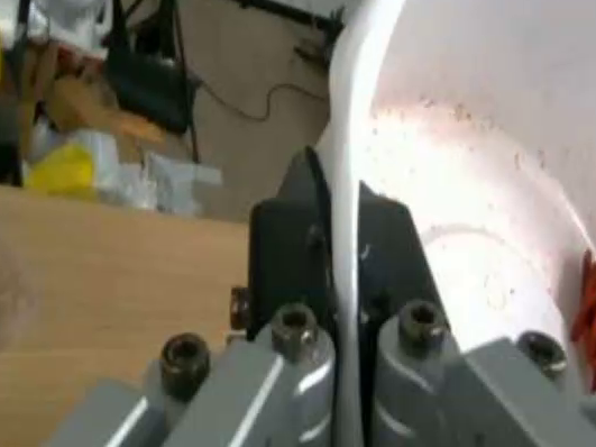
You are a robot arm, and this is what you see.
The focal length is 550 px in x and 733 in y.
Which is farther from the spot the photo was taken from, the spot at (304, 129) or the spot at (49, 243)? the spot at (304, 129)
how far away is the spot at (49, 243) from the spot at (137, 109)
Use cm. 145 cm
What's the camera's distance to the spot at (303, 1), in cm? 305 cm
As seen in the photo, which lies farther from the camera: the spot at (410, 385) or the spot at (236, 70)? the spot at (236, 70)
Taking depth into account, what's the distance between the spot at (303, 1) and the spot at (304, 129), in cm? 79 cm
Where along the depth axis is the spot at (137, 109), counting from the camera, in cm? 192 cm
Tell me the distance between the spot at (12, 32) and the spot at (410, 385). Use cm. 113 cm
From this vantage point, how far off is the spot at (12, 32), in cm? 102 cm
